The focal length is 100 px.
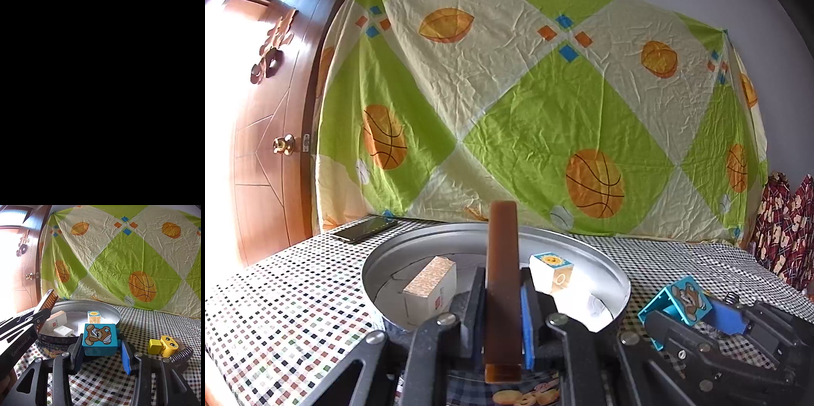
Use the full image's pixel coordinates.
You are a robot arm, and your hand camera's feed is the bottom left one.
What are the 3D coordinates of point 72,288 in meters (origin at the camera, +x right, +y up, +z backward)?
(-0.186, 0.116, -0.601)

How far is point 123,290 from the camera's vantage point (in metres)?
0.497

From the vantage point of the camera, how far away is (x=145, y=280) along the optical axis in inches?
17.05

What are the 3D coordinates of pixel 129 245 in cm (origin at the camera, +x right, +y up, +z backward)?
(15.2, 31.9, -40.7)

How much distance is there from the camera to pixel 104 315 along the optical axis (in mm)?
354

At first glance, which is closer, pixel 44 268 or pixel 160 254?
pixel 160 254

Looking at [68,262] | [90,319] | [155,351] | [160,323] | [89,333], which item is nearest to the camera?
[89,333]

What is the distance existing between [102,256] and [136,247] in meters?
0.191

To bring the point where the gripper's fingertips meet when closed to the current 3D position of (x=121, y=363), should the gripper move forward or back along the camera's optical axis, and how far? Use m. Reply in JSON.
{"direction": "forward", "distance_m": 0.038}

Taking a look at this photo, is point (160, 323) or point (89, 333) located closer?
point (89, 333)

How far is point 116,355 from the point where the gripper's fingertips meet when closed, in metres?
0.097

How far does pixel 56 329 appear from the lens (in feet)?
0.764

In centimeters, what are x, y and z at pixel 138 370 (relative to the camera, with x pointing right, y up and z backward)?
(3.0, -5.0, -5.7)

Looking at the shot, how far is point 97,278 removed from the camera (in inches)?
21.18

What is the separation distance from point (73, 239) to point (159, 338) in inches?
27.35

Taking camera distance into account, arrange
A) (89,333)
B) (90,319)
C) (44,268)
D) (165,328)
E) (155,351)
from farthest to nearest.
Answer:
(44,268)
(165,328)
(90,319)
(155,351)
(89,333)

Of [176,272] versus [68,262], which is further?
[68,262]

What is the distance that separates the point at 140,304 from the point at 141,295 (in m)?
0.054

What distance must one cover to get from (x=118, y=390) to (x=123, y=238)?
592 millimetres

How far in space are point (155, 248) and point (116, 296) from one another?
0.358m

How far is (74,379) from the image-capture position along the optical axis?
12.3 cm

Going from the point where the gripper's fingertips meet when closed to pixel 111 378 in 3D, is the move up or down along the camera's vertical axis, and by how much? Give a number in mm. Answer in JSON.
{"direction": "down", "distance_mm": 83}

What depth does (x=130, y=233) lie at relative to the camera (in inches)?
15.10

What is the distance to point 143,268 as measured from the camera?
0.419 metres

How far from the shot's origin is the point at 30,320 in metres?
0.101

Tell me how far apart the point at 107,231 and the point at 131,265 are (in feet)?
0.813

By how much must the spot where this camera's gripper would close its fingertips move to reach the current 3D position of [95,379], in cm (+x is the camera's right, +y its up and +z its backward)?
(-1.1, -8.3, -0.1)
